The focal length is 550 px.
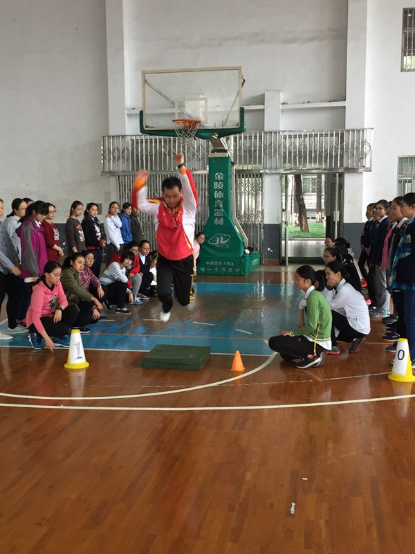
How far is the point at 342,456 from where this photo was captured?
11.3ft

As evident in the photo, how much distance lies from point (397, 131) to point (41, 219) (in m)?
9.21

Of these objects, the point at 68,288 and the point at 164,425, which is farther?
the point at 68,288

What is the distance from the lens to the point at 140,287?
344 inches

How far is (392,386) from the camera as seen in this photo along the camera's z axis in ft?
15.4

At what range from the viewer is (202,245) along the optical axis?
1148 cm

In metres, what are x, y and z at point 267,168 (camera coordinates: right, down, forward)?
(1.41, -2.56, 12.98)

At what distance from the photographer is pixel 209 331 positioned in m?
6.73

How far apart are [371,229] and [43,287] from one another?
473cm

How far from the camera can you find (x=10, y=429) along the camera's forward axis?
12.6 ft

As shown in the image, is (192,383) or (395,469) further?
(192,383)

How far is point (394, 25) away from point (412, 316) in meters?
9.93

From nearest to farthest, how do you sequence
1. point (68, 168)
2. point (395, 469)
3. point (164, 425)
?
point (395, 469) < point (164, 425) < point (68, 168)

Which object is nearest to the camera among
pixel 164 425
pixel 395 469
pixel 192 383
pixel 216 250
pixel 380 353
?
pixel 395 469

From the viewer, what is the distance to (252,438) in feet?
12.2

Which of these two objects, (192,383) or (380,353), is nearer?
(192,383)

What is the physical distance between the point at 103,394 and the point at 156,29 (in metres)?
11.3

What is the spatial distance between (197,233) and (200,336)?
5.40 metres

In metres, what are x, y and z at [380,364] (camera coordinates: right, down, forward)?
(1.67, 0.85, 5.32)

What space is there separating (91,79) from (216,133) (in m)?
4.73

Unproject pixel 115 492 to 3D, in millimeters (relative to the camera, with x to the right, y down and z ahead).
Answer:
(-502, 1180, 3006)

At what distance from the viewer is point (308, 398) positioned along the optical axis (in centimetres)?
445

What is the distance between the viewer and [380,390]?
459 cm
